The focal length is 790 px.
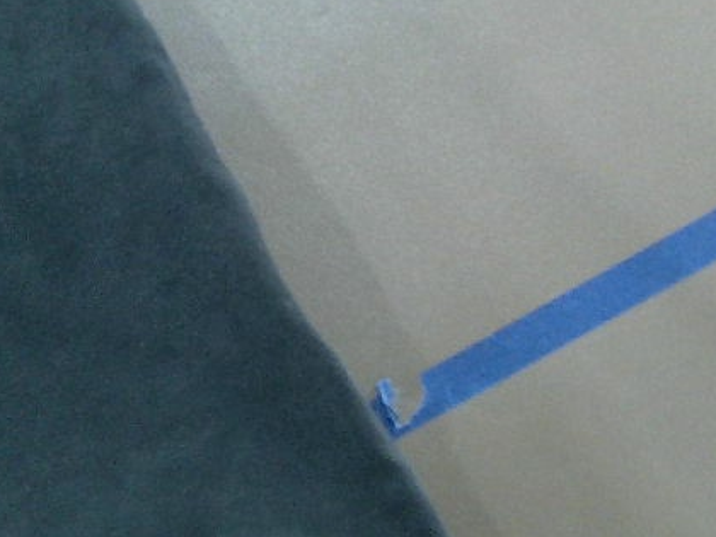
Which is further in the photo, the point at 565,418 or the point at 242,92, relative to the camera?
the point at 242,92

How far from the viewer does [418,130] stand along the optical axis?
18.7 cm

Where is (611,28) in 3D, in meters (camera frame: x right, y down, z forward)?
(0.060, -0.057, 0.189)

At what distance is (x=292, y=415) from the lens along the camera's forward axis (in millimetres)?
167

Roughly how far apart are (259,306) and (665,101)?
0.10m

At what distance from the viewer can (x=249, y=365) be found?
171mm

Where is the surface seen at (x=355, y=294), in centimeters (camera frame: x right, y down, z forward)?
(-0.1, 0.6, 18.0)

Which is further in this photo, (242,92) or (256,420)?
(242,92)

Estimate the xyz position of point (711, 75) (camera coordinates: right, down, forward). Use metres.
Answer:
(0.083, -0.045, 0.184)

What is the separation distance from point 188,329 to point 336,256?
1.46 inches

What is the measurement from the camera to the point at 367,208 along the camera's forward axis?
0.18 meters

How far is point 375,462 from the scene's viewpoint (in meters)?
0.16

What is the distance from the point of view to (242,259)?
6.82 inches

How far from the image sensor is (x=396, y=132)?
188 millimetres

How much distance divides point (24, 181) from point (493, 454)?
12.5cm

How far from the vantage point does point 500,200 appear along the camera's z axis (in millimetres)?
181

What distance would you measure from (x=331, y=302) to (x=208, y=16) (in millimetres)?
80

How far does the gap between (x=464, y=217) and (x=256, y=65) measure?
64 millimetres

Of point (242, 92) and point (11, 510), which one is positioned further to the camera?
point (242, 92)

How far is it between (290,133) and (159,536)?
0.10 metres

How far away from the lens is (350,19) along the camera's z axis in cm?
19.6
